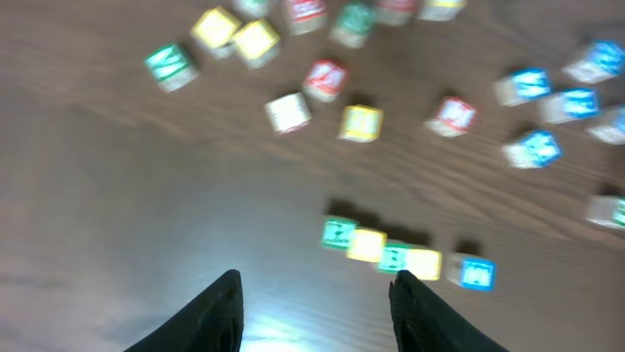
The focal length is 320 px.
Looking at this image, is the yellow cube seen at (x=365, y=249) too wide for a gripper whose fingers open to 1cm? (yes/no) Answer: Yes
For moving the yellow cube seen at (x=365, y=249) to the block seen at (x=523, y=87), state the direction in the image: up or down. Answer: up
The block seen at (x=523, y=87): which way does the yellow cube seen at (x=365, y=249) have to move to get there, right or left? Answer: right
